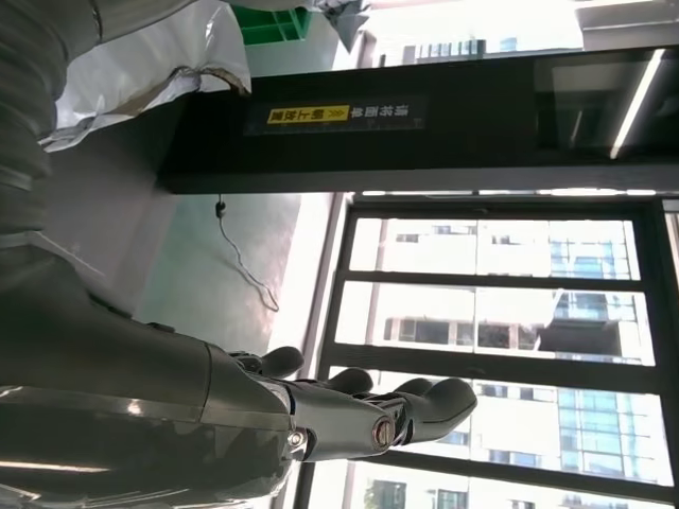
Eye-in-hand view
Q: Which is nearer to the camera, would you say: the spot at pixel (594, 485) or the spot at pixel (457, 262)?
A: spot at pixel (594, 485)
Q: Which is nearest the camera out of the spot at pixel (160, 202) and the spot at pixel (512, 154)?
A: spot at pixel (512, 154)
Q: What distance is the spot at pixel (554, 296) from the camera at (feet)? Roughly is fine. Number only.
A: 11
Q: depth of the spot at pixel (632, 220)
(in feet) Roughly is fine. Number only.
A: 11
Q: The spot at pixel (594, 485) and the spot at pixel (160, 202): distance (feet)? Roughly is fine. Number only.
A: 10
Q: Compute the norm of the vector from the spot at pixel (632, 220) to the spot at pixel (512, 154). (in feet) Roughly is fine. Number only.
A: 12
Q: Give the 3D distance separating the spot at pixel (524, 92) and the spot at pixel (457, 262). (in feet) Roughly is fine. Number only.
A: 10
